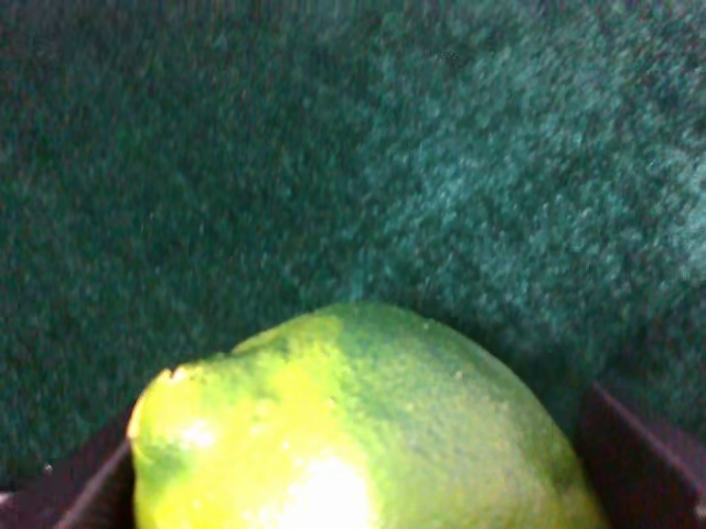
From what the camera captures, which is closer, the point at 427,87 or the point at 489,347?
the point at 489,347

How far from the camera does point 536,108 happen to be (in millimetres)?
206

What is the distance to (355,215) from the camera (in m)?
0.19

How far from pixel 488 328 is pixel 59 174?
0.399 feet

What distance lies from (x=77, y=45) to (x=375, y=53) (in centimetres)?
8.6

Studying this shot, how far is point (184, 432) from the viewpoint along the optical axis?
83 millimetres

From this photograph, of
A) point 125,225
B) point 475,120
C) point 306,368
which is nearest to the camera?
point 306,368

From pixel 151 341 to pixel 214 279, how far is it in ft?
0.07

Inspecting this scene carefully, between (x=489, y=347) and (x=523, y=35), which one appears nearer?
(x=489, y=347)

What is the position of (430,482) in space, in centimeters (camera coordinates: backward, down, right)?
(-7.7, 2.5, 0.9)

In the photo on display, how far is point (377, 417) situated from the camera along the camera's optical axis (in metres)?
0.08

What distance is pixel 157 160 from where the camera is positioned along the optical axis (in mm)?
183

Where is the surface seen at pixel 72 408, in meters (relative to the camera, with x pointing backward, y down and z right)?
(-0.160, 0.035, -0.066)

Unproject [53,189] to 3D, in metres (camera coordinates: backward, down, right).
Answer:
(-0.177, -0.019, -0.078)

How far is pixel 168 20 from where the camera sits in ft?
0.65

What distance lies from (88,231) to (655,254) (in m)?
0.16

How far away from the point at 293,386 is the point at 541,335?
116 millimetres

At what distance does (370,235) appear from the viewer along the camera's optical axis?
186mm

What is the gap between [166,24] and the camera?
0.20 metres

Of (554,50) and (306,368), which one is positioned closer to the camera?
(306,368)

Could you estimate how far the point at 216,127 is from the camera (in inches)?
7.44

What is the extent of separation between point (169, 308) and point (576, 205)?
119 mm

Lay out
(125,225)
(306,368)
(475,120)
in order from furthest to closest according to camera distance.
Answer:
(475,120), (125,225), (306,368)
